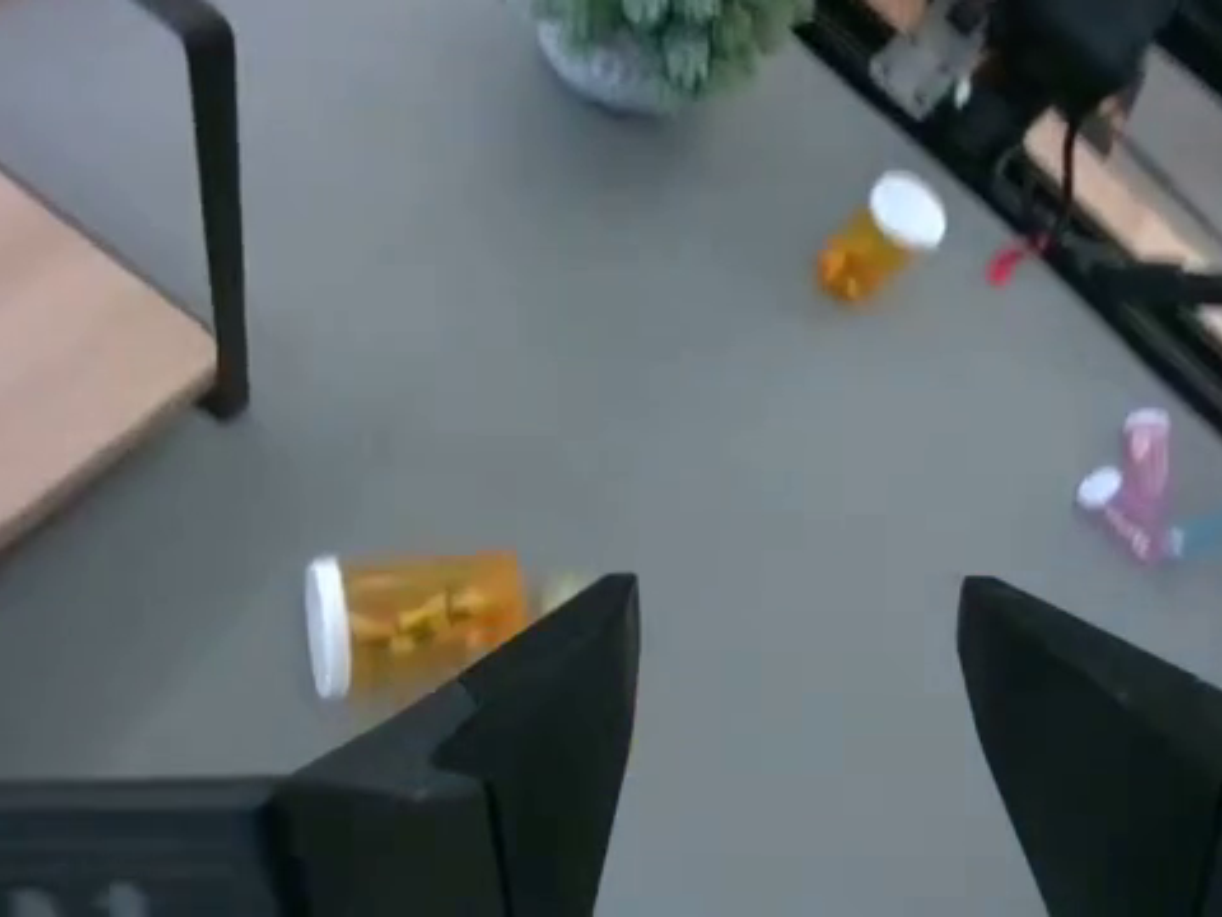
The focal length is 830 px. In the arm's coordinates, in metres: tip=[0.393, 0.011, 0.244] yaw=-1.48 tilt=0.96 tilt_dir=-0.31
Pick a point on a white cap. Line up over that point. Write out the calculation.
White cap: pixel (905, 205)
Spot straight below the gripper: (441, 806)
Error right in the image ≈ 0.175 m
Error up in the image ≈ 0.297 m
Image right, in the arm's axes = (cos(yaw), sin(yaw)) = (cos(-1.48), sin(-1.48)) = (0.091, -0.996)
Image up, in the arm's axes = (-sin(yaw), cos(yaw)) = (0.996, 0.091)
Move = error right × image right + error up × image up = 0.175 × (0.091, -0.996) + 0.297 × (0.996, 0.091) = (0.312, -0.147) m
New position = tip + move = (0.393, 0.011) + (0.312, -0.147) = (0.705, -0.136) m
Length of the move = √(0.312² + (-0.147)²) = 0.345 m
Lined up before moving (within 0.02 m)? 0.345 ≥ 0.02, so no
